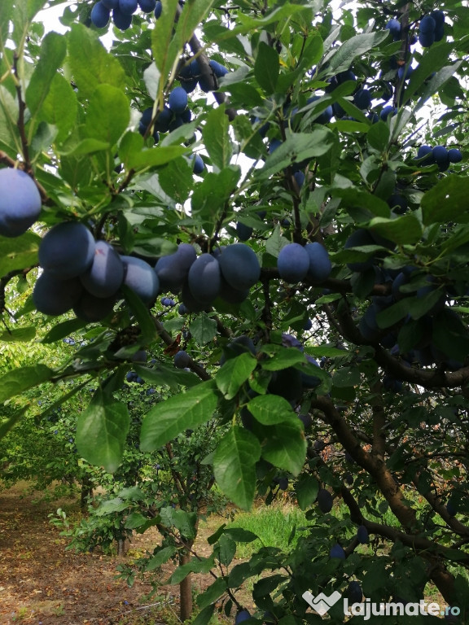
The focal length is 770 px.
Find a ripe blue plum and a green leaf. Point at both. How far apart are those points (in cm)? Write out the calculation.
Ripe blue plum: pixel (67, 250), depth ≈ 54.1 cm
Green leaf: pixel (45, 71), depth ≈ 53.1 cm
Gap across the image ≈ 12.4 cm
Depth gap = 54.1 − 53.1 = 1.0 cm
Straight-line distance = √(gap across the image² + depth gap²) = √(12.4² + 1.0²) = 12.4 cm
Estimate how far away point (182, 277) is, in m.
0.629
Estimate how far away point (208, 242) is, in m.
0.640
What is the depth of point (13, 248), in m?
0.595
